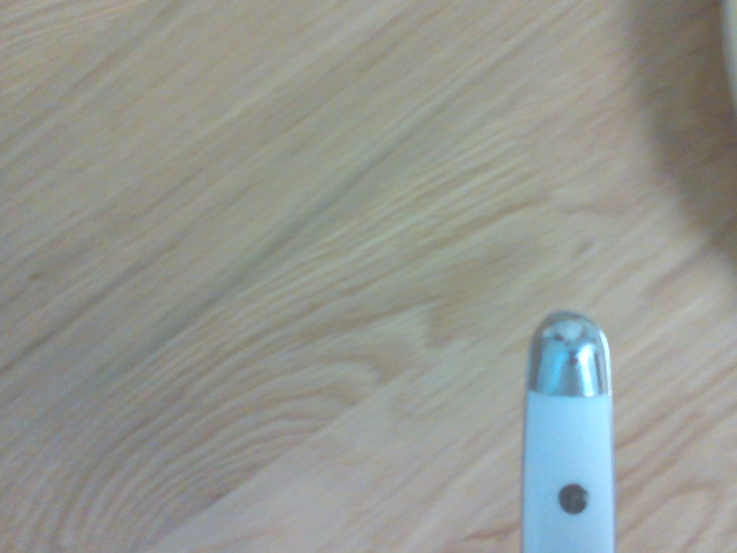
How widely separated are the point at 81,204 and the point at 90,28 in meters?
0.058

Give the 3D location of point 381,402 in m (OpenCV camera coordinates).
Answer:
(0.004, 0.038, 0.244)

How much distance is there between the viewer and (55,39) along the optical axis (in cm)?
26.7

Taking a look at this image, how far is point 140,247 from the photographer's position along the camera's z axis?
0.257m

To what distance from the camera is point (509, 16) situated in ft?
0.830

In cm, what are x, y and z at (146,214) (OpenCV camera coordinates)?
(-7.0, -2.0, 25.8)

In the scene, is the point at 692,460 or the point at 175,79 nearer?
the point at 692,460

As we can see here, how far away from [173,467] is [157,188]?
0.284 ft

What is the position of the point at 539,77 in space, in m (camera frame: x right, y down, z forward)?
(0.054, -0.062, 0.250)

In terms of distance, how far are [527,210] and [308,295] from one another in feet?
0.238

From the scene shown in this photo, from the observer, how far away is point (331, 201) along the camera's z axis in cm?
25.2

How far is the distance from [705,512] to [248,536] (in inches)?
5.23

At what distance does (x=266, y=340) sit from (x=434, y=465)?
0.063 metres

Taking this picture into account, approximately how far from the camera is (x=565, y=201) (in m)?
0.245

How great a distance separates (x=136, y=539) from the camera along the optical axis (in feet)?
0.811

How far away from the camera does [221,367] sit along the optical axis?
250mm

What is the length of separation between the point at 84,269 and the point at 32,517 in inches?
3.01

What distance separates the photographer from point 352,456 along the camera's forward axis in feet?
0.799

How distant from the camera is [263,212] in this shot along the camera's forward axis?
25.4 cm
